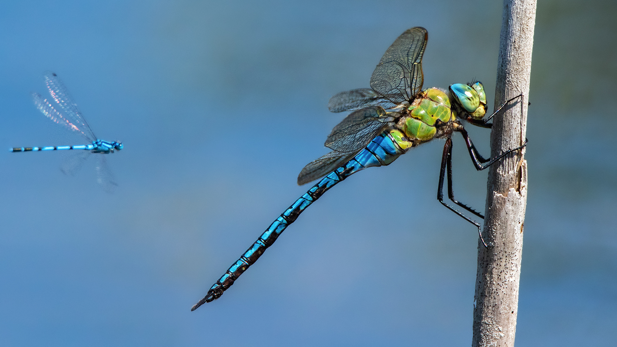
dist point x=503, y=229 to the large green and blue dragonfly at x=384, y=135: 3.2 cm
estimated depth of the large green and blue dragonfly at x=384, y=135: 11.8 cm
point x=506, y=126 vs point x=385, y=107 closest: point x=506, y=126
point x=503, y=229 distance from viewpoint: 9.9 cm
